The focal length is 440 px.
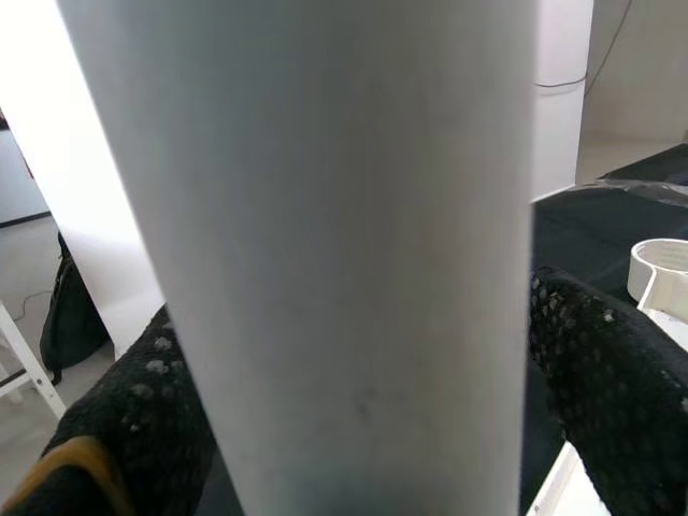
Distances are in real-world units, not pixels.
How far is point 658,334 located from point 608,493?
0.084ft

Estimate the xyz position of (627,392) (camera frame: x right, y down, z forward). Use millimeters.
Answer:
(40, 20, 63)

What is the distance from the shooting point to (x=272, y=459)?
0.204 feet

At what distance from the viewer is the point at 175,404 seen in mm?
64

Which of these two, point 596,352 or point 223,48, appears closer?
point 223,48

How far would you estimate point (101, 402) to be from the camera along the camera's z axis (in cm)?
6.0

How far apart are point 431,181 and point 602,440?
0.049 m

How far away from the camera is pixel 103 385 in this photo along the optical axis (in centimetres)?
6.3

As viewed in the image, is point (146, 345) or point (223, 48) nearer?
point (223, 48)

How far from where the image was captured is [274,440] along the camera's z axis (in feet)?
0.203

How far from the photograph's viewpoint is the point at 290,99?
4.8 cm

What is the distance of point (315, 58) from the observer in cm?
4.7

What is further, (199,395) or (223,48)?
(199,395)

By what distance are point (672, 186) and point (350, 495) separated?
60.3 centimetres

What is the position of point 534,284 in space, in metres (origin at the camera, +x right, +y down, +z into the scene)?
(0.037, 0.007, 0.087)

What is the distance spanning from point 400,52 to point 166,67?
0.026m

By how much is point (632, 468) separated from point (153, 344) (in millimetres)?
73

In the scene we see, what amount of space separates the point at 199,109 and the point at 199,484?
0.056m

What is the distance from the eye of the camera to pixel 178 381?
0.066m

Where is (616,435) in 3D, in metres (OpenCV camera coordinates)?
(0.040, 0.027, 0.064)

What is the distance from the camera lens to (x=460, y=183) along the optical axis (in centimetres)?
5.7
